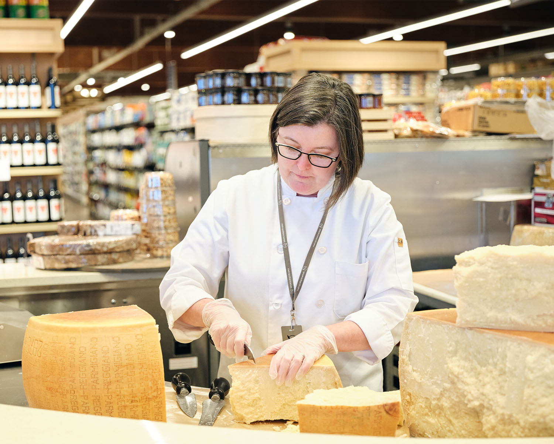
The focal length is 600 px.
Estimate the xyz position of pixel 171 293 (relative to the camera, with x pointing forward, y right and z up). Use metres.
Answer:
(1.88, -0.33, -0.22)

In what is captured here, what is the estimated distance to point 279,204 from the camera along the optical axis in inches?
78.8

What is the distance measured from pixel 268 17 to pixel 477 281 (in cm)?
810

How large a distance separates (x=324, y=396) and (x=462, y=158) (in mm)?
2730

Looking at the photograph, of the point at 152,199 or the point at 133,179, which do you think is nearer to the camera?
the point at 152,199

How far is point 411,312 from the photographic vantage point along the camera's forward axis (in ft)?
4.32

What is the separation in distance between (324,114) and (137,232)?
184 cm

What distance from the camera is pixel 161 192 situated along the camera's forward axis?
10.5 feet

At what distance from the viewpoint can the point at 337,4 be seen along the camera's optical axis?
11.8 metres

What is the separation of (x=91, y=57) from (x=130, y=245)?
13316 mm

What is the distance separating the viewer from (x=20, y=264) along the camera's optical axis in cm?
337

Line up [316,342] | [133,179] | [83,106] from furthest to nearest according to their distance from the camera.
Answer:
[83,106] > [133,179] > [316,342]

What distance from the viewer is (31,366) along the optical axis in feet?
4.48

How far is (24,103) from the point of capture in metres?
5.51

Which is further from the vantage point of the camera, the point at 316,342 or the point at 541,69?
the point at 541,69

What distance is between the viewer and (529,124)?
151 inches

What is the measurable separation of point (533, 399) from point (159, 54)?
1565cm

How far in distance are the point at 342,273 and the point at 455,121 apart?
7.93 feet

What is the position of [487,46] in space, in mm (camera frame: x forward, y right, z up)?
(12289, 4320, 3607)

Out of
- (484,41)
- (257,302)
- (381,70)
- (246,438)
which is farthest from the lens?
(484,41)

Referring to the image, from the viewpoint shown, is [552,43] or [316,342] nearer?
[316,342]

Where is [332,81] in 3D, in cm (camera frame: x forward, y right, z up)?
(181, 17, 43)

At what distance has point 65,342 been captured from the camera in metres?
1.33
